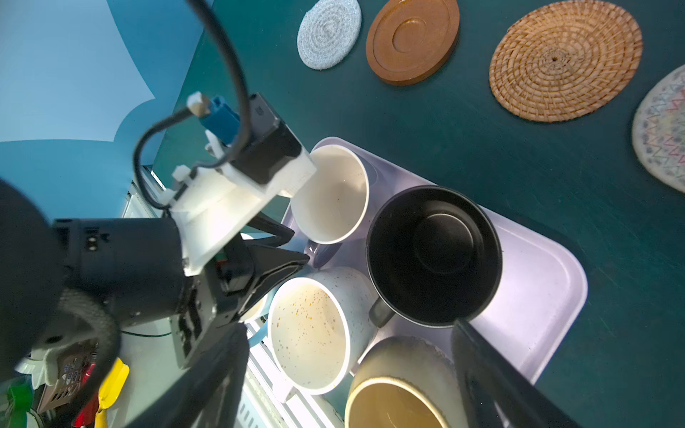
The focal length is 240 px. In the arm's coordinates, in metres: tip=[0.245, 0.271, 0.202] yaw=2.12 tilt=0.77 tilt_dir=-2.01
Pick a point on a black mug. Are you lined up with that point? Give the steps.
Black mug: pixel (434, 255)
Where the gripper would land if lowered straight down: (420, 273)
Error right in the picture ≈ 0.012 m
Error up in the picture ≈ 0.016 m
Picture right, in the arm's axes = (cos(yaw), sin(yaw)) = (cos(2.12), sin(2.12)) = (-0.522, 0.853)
Picture up, in the arm's axes = (-sin(yaw), cos(yaw)) = (-0.853, -0.522)
Move = error right * picture right + error up * picture up = 0.012 * (-0.522, 0.853) + 0.016 * (-0.853, -0.522) = (-0.020, 0.002) m
Target = tip + move = (0.245, 0.271) + (-0.020, 0.002) = (0.225, 0.273) m
Length of the move = sqrt((-0.020)^2 + 0.002^2) = 0.02010 m
Lined up (within 0.02 m)? 0.02010 >= 0.02, so no
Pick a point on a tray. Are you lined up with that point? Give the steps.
Tray: pixel (537, 282)
Where the gripper would land if lowered straight down: (420, 273)
Error right in the picture ≈ 0.097 m
Error up in the picture ≈ -0.004 m
Picture right, in the arm's axes = (cos(yaw), sin(yaw)) = (cos(2.12), sin(2.12)) = (-0.522, 0.853)
Picture up, in the arm's axes = (-sin(yaw), cos(yaw)) = (-0.853, -0.522)
Move = error right * picture right + error up * picture up = 0.097 * (-0.522, 0.853) + (-0.004) * (-0.853, -0.522) = (-0.047, 0.085) m
Target = tip + move = (0.245, 0.271) + (-0.047, 0.085) = (0.198, 0.356) m
Length of the move = sqrt((-0.047)^2 + 0.085^2) = 0.097 m
Lined up (within 0.02 m)? 0.097 >= 0.02, so no
